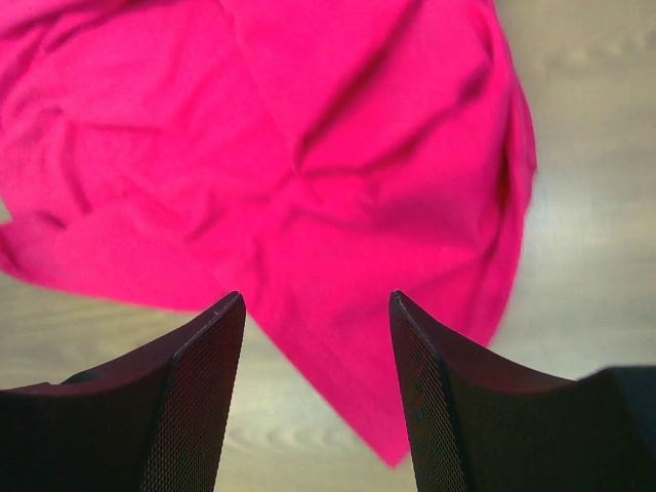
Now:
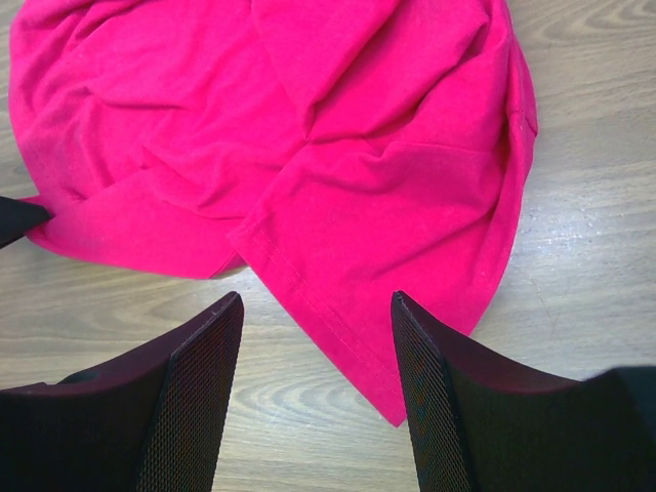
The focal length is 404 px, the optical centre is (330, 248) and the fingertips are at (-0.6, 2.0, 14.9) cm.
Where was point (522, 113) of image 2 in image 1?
[523, 155]
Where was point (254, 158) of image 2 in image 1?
[241, 189]
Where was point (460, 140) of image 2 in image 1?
[459, 181]
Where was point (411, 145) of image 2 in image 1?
[407, 183]
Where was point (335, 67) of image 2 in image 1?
[327, 96]
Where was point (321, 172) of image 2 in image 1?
[312, 208]
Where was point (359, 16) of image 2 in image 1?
[352, 47]
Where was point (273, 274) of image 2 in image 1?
[264, 310]
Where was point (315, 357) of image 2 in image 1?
[309, 397]
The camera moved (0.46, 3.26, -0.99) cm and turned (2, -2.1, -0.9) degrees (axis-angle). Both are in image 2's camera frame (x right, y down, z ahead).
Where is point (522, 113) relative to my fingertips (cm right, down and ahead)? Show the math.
Same point in image 1: (523, 155)
Lens distortion: small
Without the rotation = (523, 155) rotated by (-2, 2.1, 0.9) degrees = (541, 171)
Shift in y = 171 - 113 = 58 px
Pixels from centre = 171 - 248 = -77 px
Depth = (focal length * move down - pixels from centre * move ahead) / shift = (404 * 3.26 - (-77) * (-0.99)) / 58 = (1317.04 - 76.23) / 58 = 1240.81 / 58 = 21.4 cm
Right of the camera = (x - centre x) * depth / focal length = (522 - 330) * 21.4 / 404 = 10.2 cm
Down from the camera = (y - centre y) * depth / focal length = (113 - 248) * 21.4 / 404 = -7.2 cm
Offset = (right, down, depth) - fingertips = (10.2, -7.2, 21.4) - (-0.6, 2.0, 14.9) = (10.8, -9.2, 6.5) cm
Is that point where the fingertips would close? no
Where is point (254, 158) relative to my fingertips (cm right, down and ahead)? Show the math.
Same point in image 1: (241, 189)
Lens distortion: small
Without the rotation = (241, 189) rotated by (-2, 2.1, 0.9) degrees = (258, 202)
Shift in y = 202 - 158 = 44 px
Pixels from centre = 202 - 248 = -46 px
Depth = (focal length * move down - pixels from centre * move ahead) / shift = (404 * 3.26 - (-46) * (-0.99)) / 44 = (1317.04 - 45.54) / 44 = 1271.5 / 44 = 28.9 cm
Right of the camera = (x - centre x) * depth / focal length = (254 - 330) * 28.9 / 404 = -5.4 cm
Down from the camera = (y - centre y) * depth / focal length = (158 - 248) * 28.9 / 404 = -6.4 cm
Offset = (right, down, depth) - fingertips = (-5.4, -6.4, 28.9) - (-0.6, 2.0, 14.9) = (-4.8, -8.4, 14.0) cm
Is that point where the fingertips would close? no
